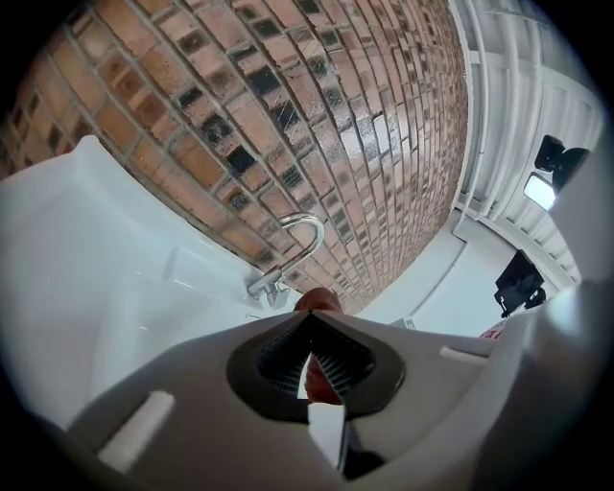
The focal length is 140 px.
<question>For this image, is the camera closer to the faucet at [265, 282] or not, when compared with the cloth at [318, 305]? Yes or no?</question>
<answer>No</answer>
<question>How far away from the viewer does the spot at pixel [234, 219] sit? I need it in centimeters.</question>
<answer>30.4 cm</answer>
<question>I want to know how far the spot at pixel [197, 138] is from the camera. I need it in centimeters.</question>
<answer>18.1 cm</answer>
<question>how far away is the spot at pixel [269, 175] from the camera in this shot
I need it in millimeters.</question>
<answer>285 mm</answer>
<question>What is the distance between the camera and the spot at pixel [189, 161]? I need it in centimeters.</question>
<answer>19.6 cm</answer>
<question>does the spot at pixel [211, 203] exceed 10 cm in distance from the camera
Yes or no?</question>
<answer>Yes</answer>
